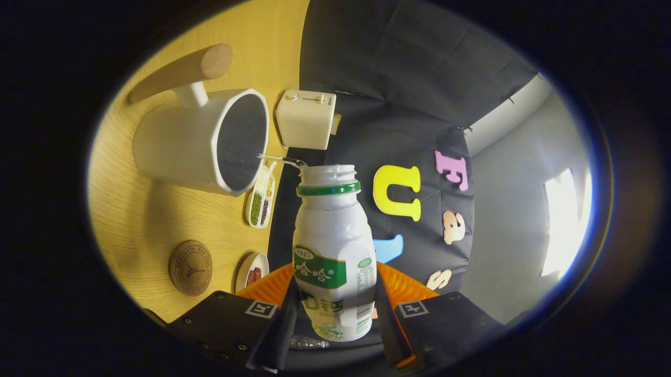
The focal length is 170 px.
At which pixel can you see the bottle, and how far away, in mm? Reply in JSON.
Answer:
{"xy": [333, 251], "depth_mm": 88}

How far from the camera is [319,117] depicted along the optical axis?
413 mm

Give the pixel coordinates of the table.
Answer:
(141, 220)

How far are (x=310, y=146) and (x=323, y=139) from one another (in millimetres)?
71

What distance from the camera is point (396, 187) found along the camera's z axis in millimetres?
855

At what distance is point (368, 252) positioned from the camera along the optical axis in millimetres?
98

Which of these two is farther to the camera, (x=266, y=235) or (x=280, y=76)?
(x=266, y=235)

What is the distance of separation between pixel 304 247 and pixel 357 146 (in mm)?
845

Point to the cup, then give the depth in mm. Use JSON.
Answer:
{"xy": [202, 141], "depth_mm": 62}

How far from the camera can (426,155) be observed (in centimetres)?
94.8

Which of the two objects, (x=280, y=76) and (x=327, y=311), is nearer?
(x=327, y=311)

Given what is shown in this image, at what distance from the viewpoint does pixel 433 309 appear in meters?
0.058

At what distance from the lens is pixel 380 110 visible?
931 millimetres

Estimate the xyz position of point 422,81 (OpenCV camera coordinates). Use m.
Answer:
(0.472, -0.745, 0.679)

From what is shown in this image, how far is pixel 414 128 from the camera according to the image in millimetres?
958

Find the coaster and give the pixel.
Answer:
(190, 267)

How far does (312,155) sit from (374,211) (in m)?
0.430

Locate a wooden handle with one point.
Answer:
[184,70]

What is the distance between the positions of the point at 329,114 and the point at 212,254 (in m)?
0.454

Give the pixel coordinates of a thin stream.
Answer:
(280,159)

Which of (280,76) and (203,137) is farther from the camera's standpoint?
(280,76)

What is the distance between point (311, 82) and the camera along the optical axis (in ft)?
2.504

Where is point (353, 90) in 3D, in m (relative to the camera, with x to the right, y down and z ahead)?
(0.084, -0.706, 0.833)
